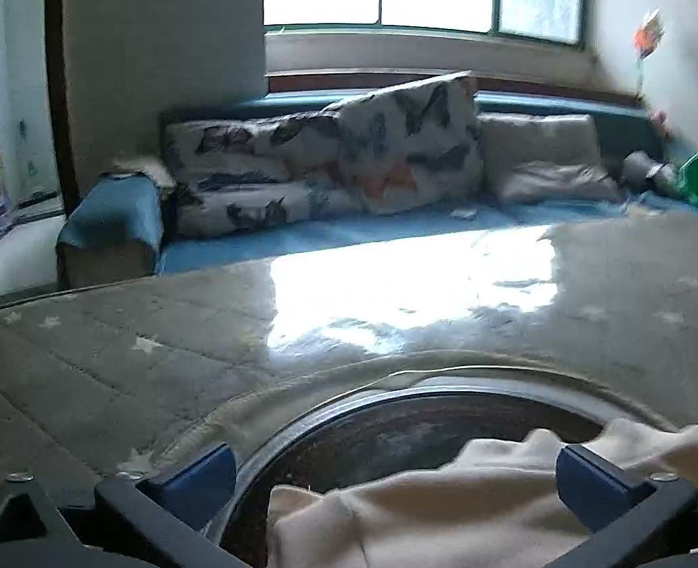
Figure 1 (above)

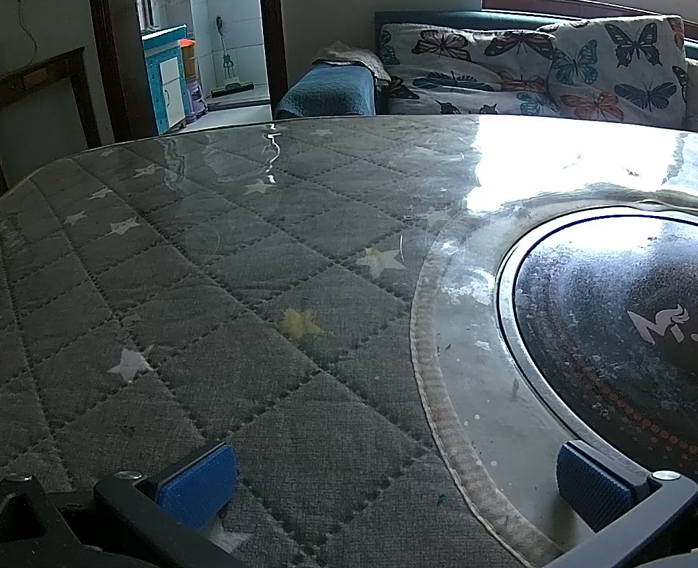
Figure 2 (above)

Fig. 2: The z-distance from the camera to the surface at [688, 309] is 0.21 m.
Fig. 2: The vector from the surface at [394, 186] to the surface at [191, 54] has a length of 3.51 m.
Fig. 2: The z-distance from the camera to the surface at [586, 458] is 0.11 m.
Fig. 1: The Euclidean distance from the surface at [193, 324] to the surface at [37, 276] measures 2.22 m.
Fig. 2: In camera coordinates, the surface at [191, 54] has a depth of 3.23 m.
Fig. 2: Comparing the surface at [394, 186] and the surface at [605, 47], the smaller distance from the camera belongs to the surface at [394, 186].
